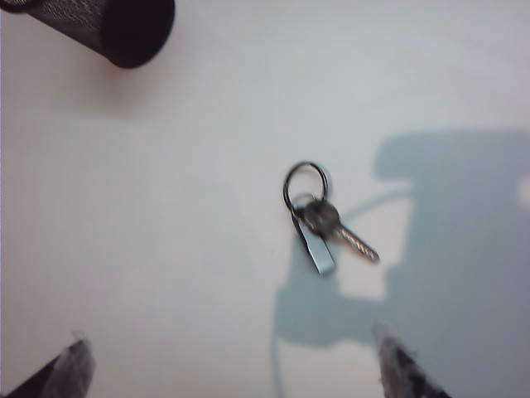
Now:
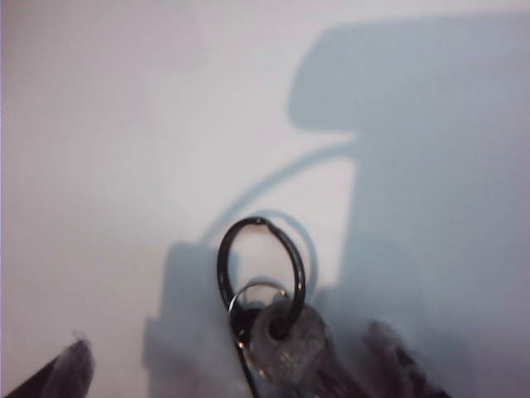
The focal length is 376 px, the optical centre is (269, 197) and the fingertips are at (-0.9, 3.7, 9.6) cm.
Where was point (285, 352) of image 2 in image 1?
[320, 218]
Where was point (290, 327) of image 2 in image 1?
[320, 208]
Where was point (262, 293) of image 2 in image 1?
[304, 200]
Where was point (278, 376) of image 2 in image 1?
[317, 227]
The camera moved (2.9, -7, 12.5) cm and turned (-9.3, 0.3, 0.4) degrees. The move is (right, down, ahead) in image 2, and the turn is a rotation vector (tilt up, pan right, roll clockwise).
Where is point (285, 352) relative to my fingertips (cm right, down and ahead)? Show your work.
Same point in image 1: (320, 218)
Lens distortion: small
Corrected for the turn = (320, 218) rotated by (9.3, -0.3, -0.4) degrees = (318, 156)
Parallax in y = 156 − 352 = -196 px
Pixels from centre = 156 − 197 = -41 px
Depth = (focal length × move down − pixels from centre × move ahead) ÷ parallax = (376 × (-7) − (-41) × 12.5) ÷ (-196) = (-2632 − (-512.5)) ÷ (-196) = -2119.5 ÷ (-196) = 10.8 cm
Right of the camera = (x − centre x) × depth ÷ focal length = (285 − 269) × 10.8 ÷ 376 = 0.5 cm
Down from the camera = (y − centre y) × depth ÷ focal length = (352 − 197) × 10.8 ÷ 376 = 4.5 cm
From the fingertips = (right, down, depth) − fingertips = (0.5, 4.5, 10.8) − (-0.9, 3.7, 9.6) = (1.4, 0.8, 1.2) cm
Is that point where the fingertips would close? maybe
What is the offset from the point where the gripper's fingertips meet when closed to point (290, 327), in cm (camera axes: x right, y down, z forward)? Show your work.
Same point in image 1: (320, 208)
Lens distortion: small
Corrected for the turn = (320, 208) rotated by (9.3, -0.3, -0.4) degrees = (318, 146)
Parallax in y = 146 − 327 = -181 px
Pixels from centre = 146 − 197 = -51 px
Depth = (focal length × move down − pixels from centre × move ahead) ÷ parallax = (376 × (-7) − (-51) × 12.5) ÷ (-181) = (-2632 − (-637.5)) ÷ (-181) = -1994.5 ÷ (-181) = 11.0 cm
Right of the camera = (x − centre x) × depth ÷ focal length = (290 − 269) × 11.0 ÷ 376 = 0.6 cm
Down from the camera = (y − centre y) × depth ÷ focal length = (327 − 197) × 11.0 ÷ 376 = 3.8 cm
From the fingertips = (right, down, depth) − fingertips = (0.6, 3.8, 11.0) − (-0.9, 3.7, 9.6) = (1.5, 0.1, 1.4) cm
Is that point where the fingertips would close? maybe
